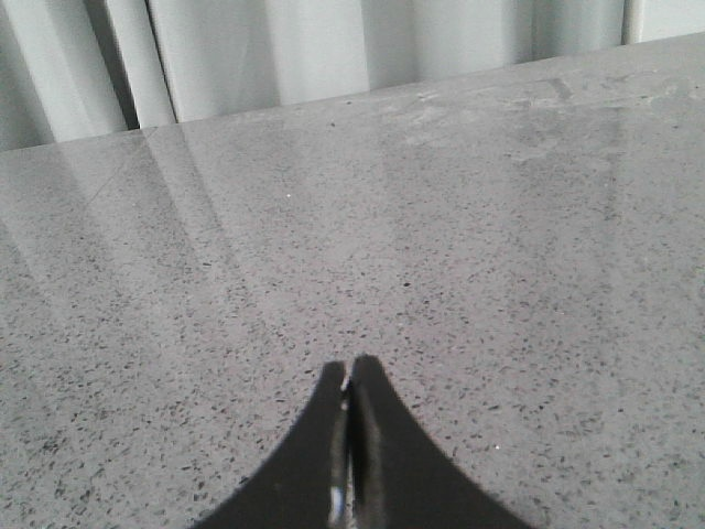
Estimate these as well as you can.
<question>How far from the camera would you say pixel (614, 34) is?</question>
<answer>63.1 centimetres</answer>
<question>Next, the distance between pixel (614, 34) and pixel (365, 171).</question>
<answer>40.9 centimetres</answer>
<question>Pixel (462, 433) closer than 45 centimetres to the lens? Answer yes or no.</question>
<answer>Yes</answer>
